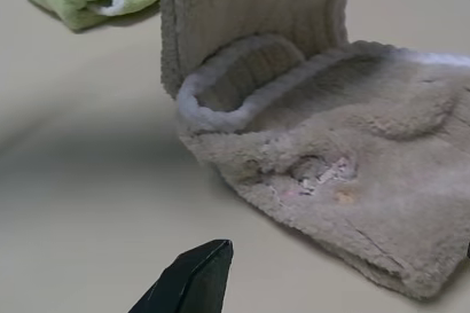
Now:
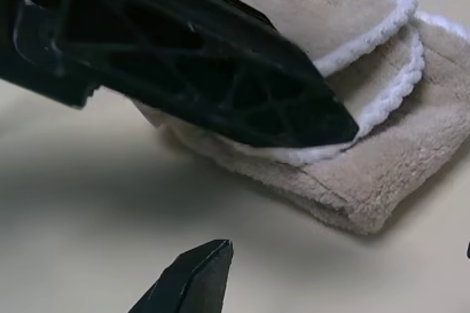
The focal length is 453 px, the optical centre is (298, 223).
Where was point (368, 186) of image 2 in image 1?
[426, 252]
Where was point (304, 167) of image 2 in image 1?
[359, 227]
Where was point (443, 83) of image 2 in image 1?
out of view
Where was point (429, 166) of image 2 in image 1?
out of view
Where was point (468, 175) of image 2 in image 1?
out of view
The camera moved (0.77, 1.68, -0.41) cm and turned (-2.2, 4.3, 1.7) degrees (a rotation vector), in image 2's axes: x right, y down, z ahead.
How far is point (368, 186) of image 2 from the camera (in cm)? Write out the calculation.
Same point in image 1: (426, 252)
Lens distortion: small
Without the rotation = (426, 252) rotated by (2.2, -4.3, -1.7) degrees = (390, 231)
Shift in y = 231 - 186 = 45 px
Pixels from centre = 231 - 223 = 8 px
Depth = (focal length · move down - pixels from centre · move ahead) / shift = (453 · 1.68 - 8 · (-0.41)) / 45 = (761.04 - (-3.28)) / 45 = 764.32 / 45 = 17.0 cm
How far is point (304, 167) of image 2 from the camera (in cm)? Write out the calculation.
Same point in image 1: (359, 227)
Lens distortion: small
Without the rotation = (359, 227) rotated by (2.2, -4.3, -1.7) degrees = (325, 208)
Shift in y = 208 - 167 = 41 px
Pixels from centre = 208 - 223 = -15 px
Depth = (focal length · move down - pixels from centre · move ahead) / shift = (453 · 1.68 - (-15) · (-0.41)) / 41 = (761.04 - 6.15) / 41 = 754.89 / 41 = 18.4 cm
